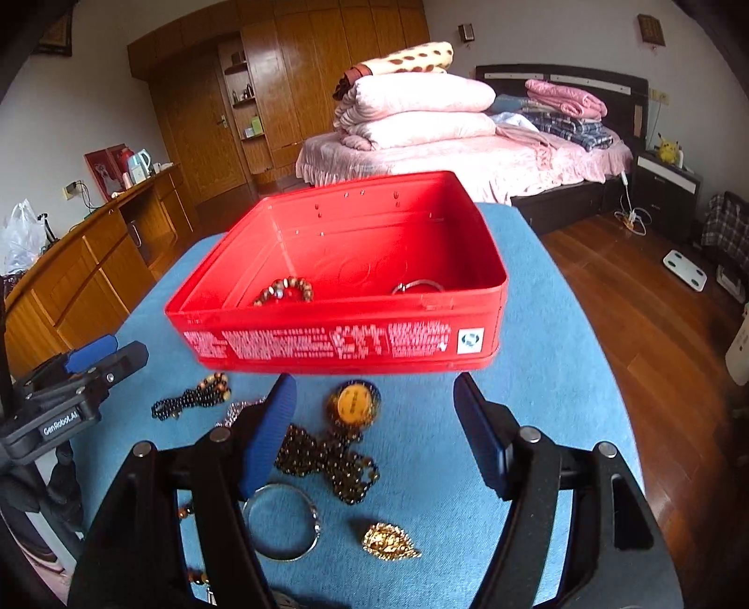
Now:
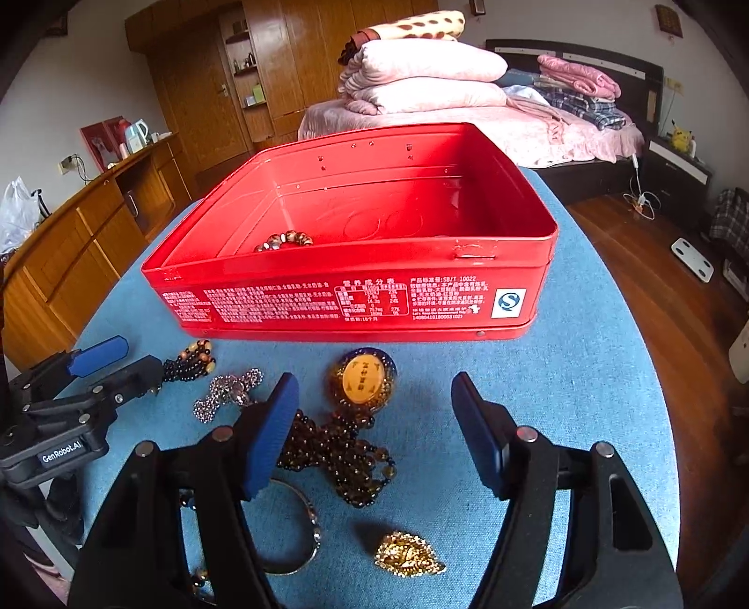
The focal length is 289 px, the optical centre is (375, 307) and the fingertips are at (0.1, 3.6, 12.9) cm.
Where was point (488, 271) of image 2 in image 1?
[450, 317]
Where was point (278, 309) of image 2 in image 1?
[284, 349]
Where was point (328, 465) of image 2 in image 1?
[326, 472]
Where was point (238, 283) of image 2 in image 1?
[251, 327]
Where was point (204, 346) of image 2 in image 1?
[221, 378]
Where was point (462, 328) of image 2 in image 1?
[434, 362]
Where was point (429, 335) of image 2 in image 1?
[407, 368]
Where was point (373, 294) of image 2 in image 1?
[360, 337]
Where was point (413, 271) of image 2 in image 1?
[390, 319]
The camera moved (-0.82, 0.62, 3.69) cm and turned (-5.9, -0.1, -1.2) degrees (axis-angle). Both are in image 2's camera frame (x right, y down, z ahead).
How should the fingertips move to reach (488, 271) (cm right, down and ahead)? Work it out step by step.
In image 1: (450, 317)
Lens distortion: too large to triangulate
Depth ≈ 11.8 cm
Right of the camera ≈ 4.9 cm
Down from the camera ≈ -1.6 cm
Offset = (right, down, depth) − fingertips = (4.9, -1.6, 11.8) − (0.1, 3.6, 12.9) = (4.8, -5.2, -1.1) cm
Is that point where the fingertips would close? no
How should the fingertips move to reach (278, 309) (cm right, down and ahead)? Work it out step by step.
In image 1: (284, 349)
Lens distortion: small
With the camera's turn undone = (284, 349) rotated by (5.9, 0.1, 1.2) degrees = (285, 317)
Disparity in y = 317 − 309 = 8 px, too small to triangulate
Depth ≈ 15.2 cm
Right of the camera ≈ -5.3 cm
Down from the camera ≈ 0.1 cm
Offset = (right, down, depth) − fingertips = (-5.3, 0.1, 15.2) − (0.1, 3.6, 12.9) = (-5.4, -3.5, 2.3) cm
Is that point where the fingertips would close? no
